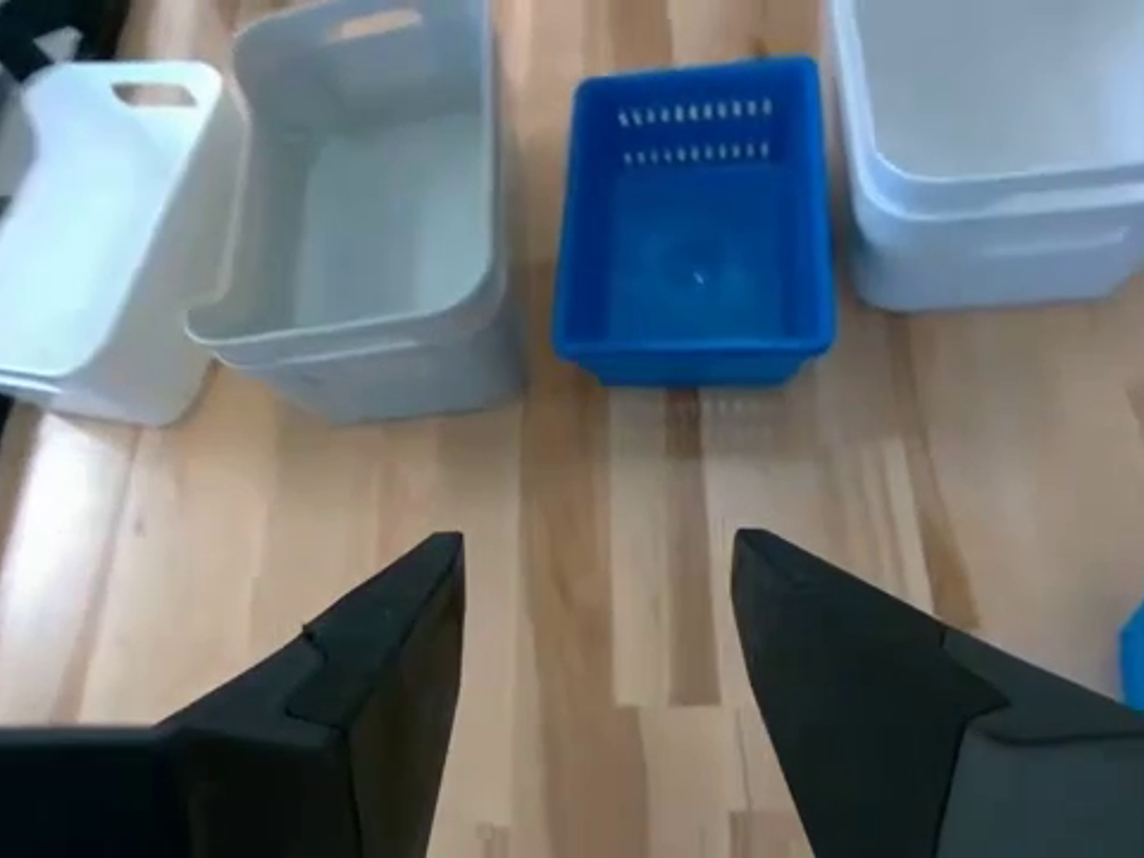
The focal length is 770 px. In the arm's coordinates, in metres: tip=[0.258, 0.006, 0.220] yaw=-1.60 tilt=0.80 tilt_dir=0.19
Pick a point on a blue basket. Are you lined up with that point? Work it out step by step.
Blue basket: pixel (692, 306)
Where the gripper would land if lowered vertically: (690, 712)
Offset right in the image ≈ 0.017 m
Offset up in the image ≈ 0.192 m
Image right, in the arm's axes = (cos(yaw), sin(yaw)) = (cos(-1.60), sin(-1.60)) = (-0.029, -1.000)
Image up, in the arm's axes = (-sin(yaw), cos(yaw)) = (1.000, -0.029)
Move = offset right × image right + offset up × image up = 0.017 × (-0.029, -1.000) + 0.192 × (1.000, -0.029) = (0.192, -0.023) m
New position = tip + move = (0.258, 0.006) + (0.192, -0.023) = (0.450, -0.017) m
Distance to move = √(0.192² + (-0.023)²) = 0.193 m
Lined up (within 0.02 m)? 0.193 ≥ 0.02, so no
